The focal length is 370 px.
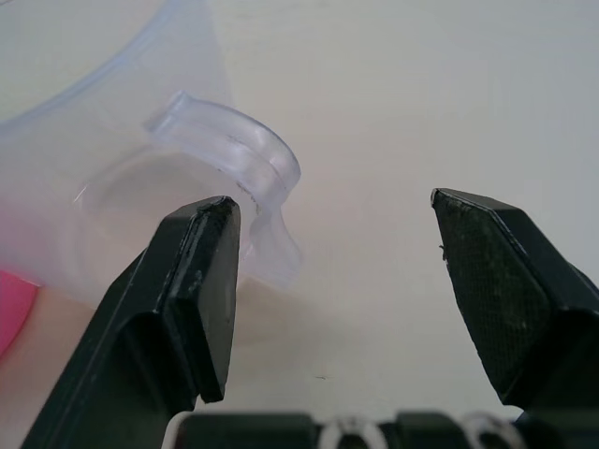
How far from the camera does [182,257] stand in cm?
6.3

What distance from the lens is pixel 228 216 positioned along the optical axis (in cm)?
8.3

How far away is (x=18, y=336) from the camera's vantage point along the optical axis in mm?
157

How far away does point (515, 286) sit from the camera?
62 mm

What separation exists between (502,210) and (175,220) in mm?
65

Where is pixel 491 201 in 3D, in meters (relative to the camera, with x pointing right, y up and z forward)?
(0.043, 0.005, 0.080)

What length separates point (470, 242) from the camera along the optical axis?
0.078 meters

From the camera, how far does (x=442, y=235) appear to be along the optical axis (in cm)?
9.5

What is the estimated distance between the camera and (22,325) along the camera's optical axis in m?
0.159

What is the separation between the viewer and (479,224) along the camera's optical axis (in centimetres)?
7.4

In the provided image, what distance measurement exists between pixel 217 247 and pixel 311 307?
82 mm

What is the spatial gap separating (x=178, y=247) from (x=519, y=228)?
0.063 metres

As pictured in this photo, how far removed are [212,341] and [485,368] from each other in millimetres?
54

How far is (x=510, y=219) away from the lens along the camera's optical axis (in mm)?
70

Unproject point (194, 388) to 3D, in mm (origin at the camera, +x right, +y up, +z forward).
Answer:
(-19, -30, 65)

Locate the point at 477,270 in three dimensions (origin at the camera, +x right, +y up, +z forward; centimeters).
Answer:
(3.7, -1.0, 7.5)

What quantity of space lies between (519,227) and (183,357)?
6.4cm
